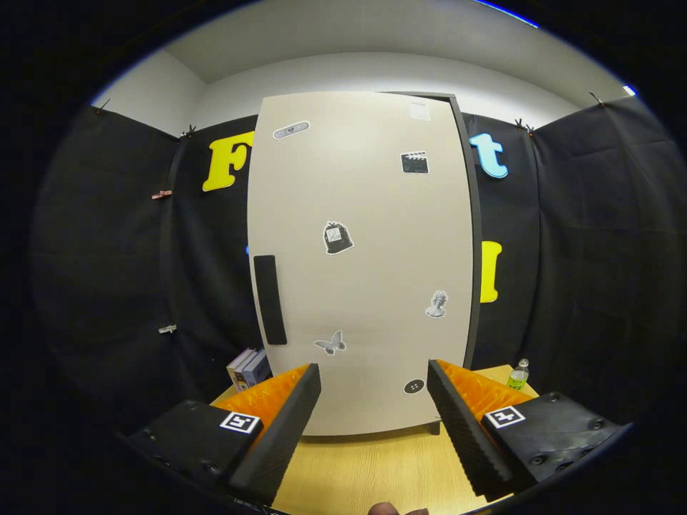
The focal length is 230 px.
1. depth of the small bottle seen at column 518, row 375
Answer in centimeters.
44.6cm
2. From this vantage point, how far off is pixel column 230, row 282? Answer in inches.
32.7in
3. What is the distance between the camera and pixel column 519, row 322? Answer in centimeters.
85.4cm
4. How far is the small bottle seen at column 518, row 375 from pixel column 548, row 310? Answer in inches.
21.4in
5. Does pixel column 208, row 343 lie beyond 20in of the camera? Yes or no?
Yes
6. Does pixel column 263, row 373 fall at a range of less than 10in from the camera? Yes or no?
No
